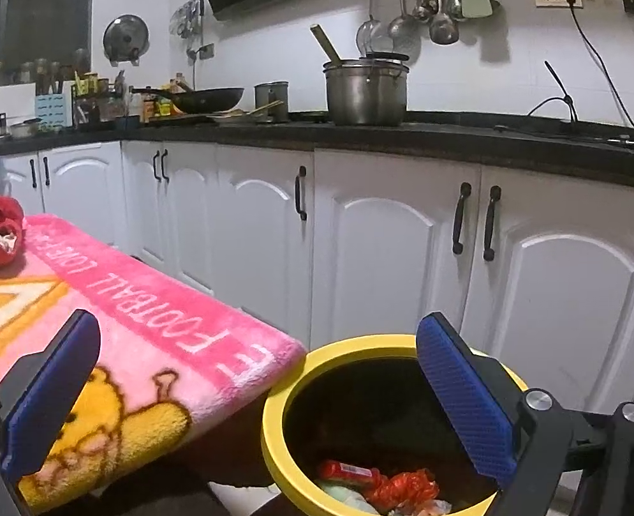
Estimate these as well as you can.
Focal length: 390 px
(1) The spot at pixel [273, 88] or the spot at pixel [53, 43]: which one is nearer the camera?
Solution: the spot at pixel [273, 88]
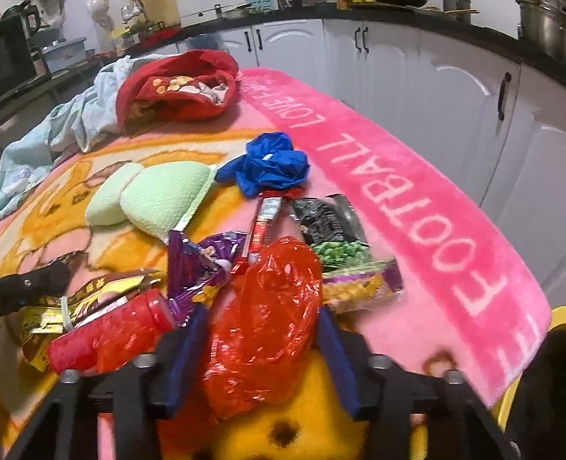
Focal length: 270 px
(2) The spot at pixel [276, 39] or the spot at pixel [103, 357]: which one is nearer the camera?
Solution: the spot at pixel [103, 357]
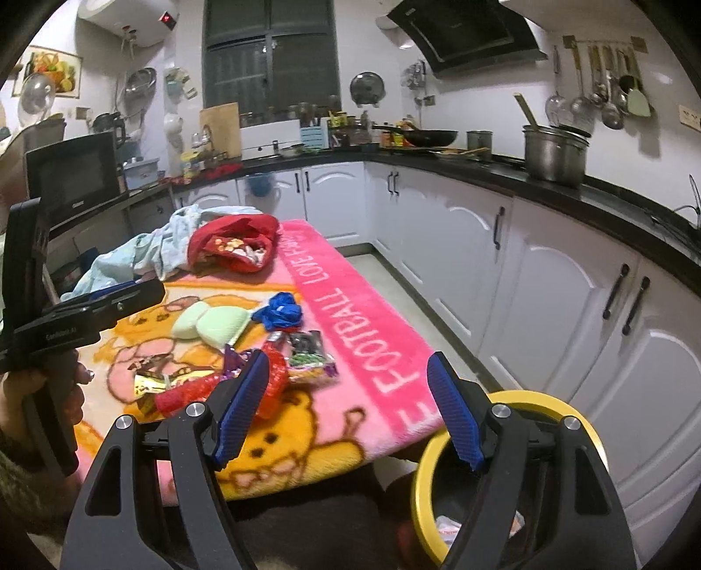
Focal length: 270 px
(3) The spot at pixel [395, 108] or the spot at pixel [489, 459]: which one is nearer the camera?
Solution: the spot at pixel [489, 459]
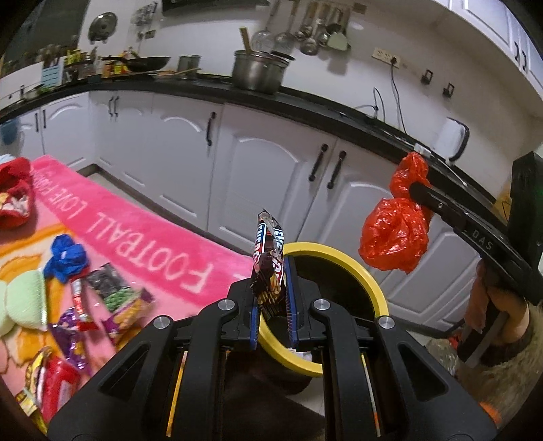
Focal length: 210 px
(4) The spot at pixel [247, 266] or the spot at pixel [167, 155]: which one is nearer the camera?
Solution: the spot at pixel [247, 266]
